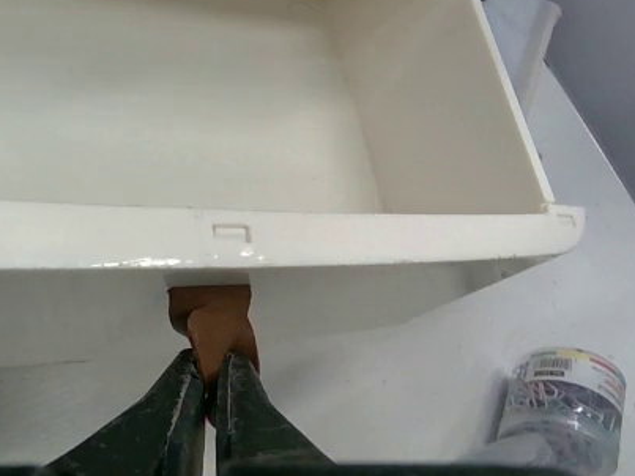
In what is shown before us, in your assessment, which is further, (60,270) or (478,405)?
(478,405)

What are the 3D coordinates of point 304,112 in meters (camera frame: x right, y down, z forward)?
(-0.006, -0.051, 0.259)

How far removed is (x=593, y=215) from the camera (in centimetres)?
52.9

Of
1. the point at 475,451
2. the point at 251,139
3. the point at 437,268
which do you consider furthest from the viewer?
the point at 475,451

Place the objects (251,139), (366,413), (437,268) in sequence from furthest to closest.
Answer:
(366,413) > (251,139) > (437,268)

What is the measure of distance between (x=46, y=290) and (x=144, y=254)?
0.079 ft

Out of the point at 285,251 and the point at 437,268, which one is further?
the point at 437,268

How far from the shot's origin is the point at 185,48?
234 mm

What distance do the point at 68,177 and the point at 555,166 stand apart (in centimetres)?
43.4

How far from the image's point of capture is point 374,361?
1.110 feet

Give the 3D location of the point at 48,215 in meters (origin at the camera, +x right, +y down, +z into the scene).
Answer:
(-0.050, -0.004, 0.111)

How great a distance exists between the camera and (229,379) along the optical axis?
0.120 metres

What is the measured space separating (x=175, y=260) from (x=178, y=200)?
0.287ft

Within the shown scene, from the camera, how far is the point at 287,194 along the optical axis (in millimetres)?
238

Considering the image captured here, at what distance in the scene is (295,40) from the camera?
0.271 metres

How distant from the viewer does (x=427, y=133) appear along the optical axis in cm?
24.8

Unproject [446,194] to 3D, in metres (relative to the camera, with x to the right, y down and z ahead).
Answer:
(0.047, -0.016, 0.241)

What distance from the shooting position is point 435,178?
0.804 ft

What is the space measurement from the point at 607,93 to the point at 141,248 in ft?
1.984

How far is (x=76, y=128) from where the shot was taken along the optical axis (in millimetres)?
196

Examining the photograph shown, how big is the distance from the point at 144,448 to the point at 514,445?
0.285 meters

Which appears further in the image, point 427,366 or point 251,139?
point 427,366

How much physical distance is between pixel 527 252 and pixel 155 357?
0.529 feet
